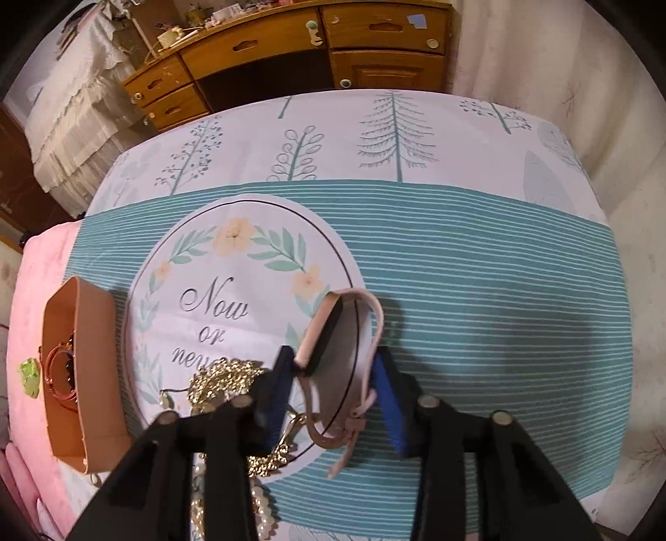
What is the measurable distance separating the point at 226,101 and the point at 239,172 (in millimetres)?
961

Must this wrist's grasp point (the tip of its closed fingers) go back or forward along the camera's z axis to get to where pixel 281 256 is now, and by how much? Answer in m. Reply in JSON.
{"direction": "forward", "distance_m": 0.028}

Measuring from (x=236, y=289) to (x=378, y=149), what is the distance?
14.8cm

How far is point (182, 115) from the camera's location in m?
0.730

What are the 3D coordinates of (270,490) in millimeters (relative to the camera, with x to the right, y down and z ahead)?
(-37, 120, 111)

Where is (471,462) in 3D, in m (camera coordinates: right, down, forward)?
(0.077, 0.098, 0.101)

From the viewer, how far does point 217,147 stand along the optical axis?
21.2 cm

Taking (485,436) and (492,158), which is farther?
(492,158)

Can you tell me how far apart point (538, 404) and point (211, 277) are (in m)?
0.227

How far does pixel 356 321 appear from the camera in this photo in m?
0.137

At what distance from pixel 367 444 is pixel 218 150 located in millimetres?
273

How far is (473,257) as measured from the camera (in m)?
0.138

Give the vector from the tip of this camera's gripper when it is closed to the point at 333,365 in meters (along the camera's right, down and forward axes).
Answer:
(-0.001, 0.005, 0.002)

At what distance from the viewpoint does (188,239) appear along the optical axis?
0.177 m

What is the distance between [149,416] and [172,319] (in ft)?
0.263

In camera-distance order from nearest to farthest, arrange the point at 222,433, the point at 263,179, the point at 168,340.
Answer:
the point at 222,433 → the point at 168,340 → the point at 263,179

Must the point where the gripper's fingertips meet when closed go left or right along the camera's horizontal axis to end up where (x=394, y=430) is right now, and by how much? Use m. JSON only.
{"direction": "right", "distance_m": 0.020}

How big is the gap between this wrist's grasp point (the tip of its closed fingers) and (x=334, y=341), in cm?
0.9

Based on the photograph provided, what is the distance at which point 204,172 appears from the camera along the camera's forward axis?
0.201 meters

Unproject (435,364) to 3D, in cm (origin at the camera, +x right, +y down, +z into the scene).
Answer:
(5.4, 4.1, 12.3)

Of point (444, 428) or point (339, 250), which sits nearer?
point (444, 428)

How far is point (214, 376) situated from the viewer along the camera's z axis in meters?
0.134

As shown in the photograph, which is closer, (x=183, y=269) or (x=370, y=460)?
(x=370, y=460)

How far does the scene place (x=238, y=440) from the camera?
0.199ft

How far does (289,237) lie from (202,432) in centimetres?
12.5

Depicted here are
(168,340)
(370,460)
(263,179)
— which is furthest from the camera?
(263,179)

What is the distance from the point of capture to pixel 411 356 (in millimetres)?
127
